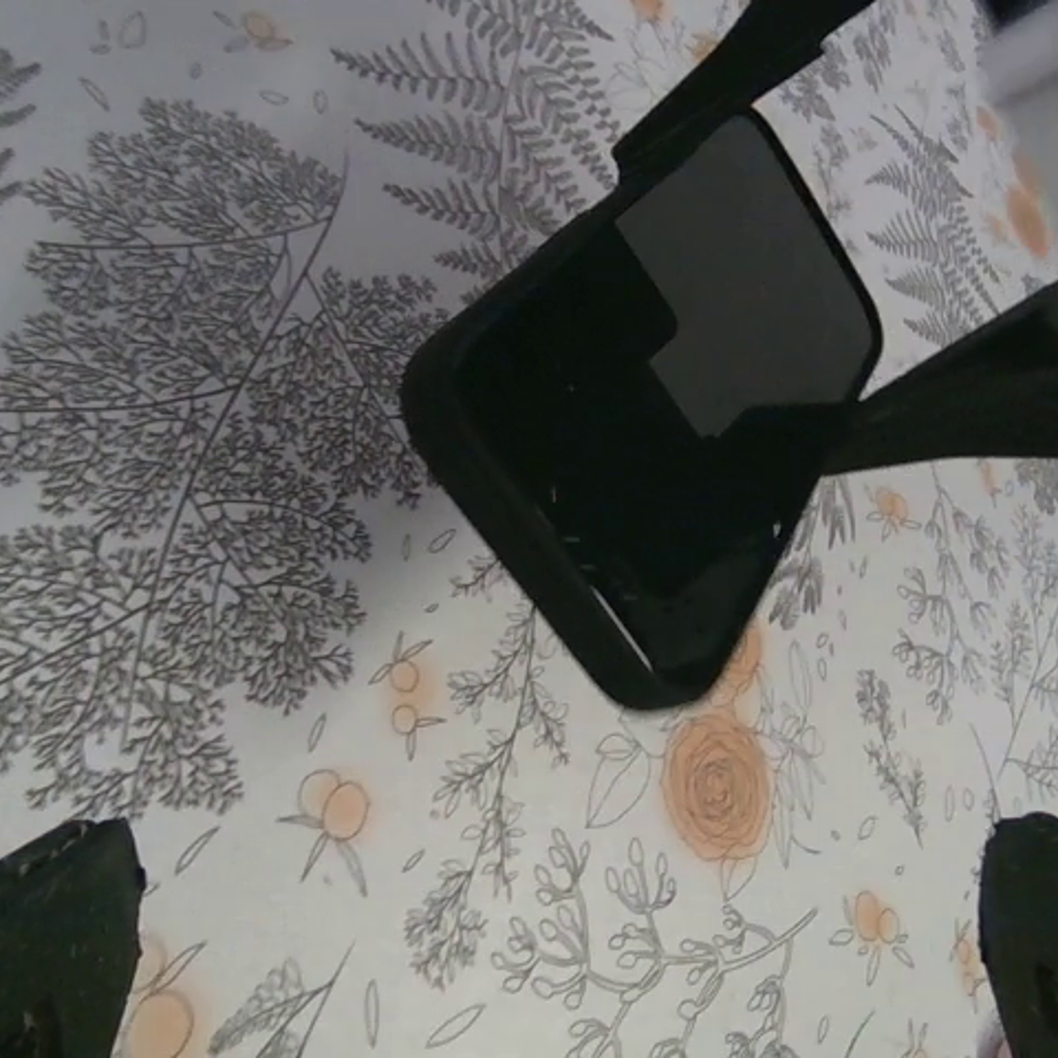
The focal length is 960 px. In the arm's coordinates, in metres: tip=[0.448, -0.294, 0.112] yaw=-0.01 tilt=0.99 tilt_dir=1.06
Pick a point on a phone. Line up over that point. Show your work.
Phone: pixel (629, 395)
Going straight down, the gripper lands at: (235, 889)
Gap right in the image ≈ 0.040 m
Gap up in the image ≈ 0.082 m
Image right, in the arm's axes = (cos(yaw), sin(yaw)) = (cos(-0.01), sin(-0.01)) = (1.000, -0.010)
Image up, in the arm's axes = (-sin(yaw), cos(yaw)) = (0.010, 1.000)
Move = gap right × image right + gap up × image up = 0.040 × (1.000, -0.010) + 0.082 × (0.010, 1.000) = (0.041, 0.082) m
New position = tip + move = (0.448, -0.294) + (0.041, 0.082) = (0.489, -0.212) m
Length of the move = √(0.041² + 0.082²) = 0.092 m
Lined up already (within 0.02 m)? 0.092 ≥ 0.02, so no
